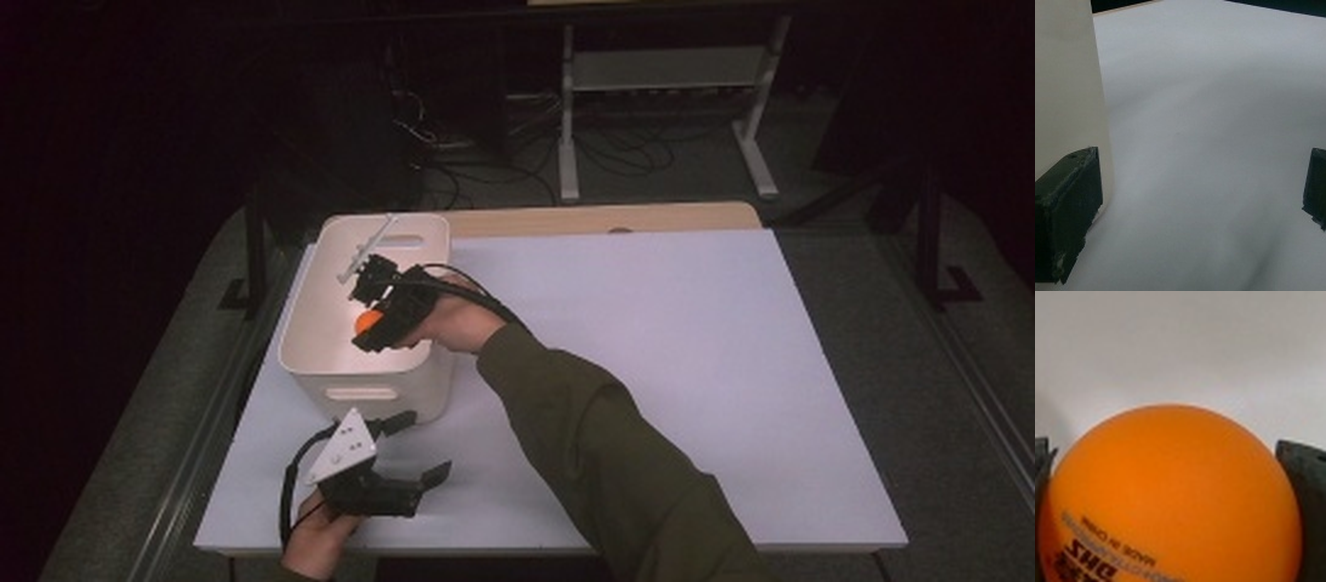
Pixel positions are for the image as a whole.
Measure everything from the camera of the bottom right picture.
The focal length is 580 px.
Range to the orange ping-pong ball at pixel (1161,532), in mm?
62
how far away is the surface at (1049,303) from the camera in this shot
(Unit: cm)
18
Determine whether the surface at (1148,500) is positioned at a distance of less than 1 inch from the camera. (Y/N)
N
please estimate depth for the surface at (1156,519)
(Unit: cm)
6
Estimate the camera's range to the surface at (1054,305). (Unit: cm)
19
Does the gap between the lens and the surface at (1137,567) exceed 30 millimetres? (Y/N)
Y
